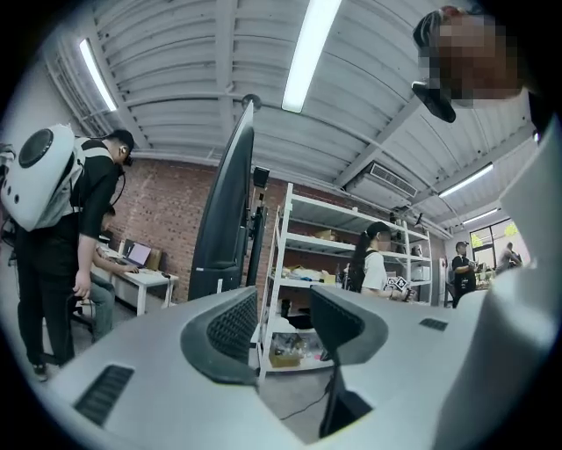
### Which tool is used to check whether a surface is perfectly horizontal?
A spirit level

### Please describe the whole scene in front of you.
You are in a workshop-like room with a brick wall, a white corrugated ceiling and long bright lights. Several people are around the room, including one on the left wearing a large white backpack, and a metal shelving unit holds assorted items near the middle. Pale grey surfaces with dark, textured parts fill the foreground, and a face at the upper right is pixelated.

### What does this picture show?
It shows a wide fisheye view of a busy workshop or office space with several people, shelving and a brick wall.

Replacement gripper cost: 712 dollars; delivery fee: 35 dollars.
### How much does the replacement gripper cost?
712 dollars

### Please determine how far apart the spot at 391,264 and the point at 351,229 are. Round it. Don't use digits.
four feet

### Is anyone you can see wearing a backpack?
Yes, someone on the left is wearing one.

